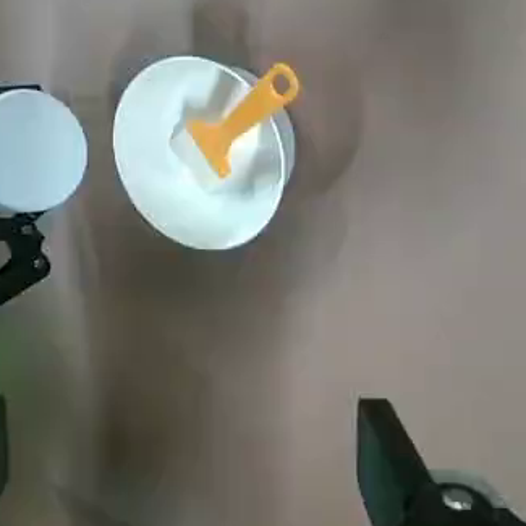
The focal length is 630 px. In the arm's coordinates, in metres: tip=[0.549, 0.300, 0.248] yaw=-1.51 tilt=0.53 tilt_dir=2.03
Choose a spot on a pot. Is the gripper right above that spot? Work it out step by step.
Pot: at (20, 151)
Spot straight below the gripper: (410, 163)
Offset right in the image ≈ -0.129 m
Offset up in the image ≈ 0.033 m
Image right, in the arm's axes = (cos(yaw), sin(yaw)) = (cos(-1.51), sin(-1.51)) = (0.061, -0.998)
Image up, in the arm's axes = (-sin(yaw), cos(yaw)) = (0.998, 0.061)
Move = offset right × image right + offset up × image up = -0.129 × (0.061, -0.998) + 0.033 × (0.998, 0.061) = (0.025, 0.131) m
New position = tip + move = (0.549, 0.300) + (0.025, 0.131) = (0.574, 0.431) m
Length of the move = √(0.025² + 0.131²) = 0.133 m
Lined up (within 0.02 m)? 0.133 ≥ 0.02, so no
